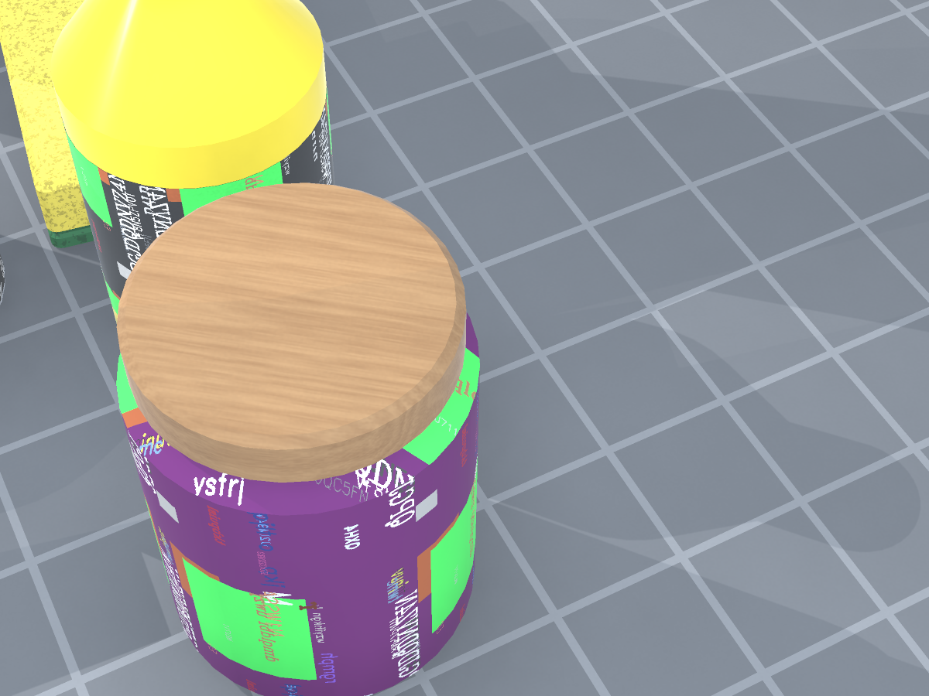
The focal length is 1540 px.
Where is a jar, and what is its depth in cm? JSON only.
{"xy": [306, 435], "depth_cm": 28.8}
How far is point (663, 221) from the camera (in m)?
0.472
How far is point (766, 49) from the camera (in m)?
0.523
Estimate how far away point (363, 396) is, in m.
0.294
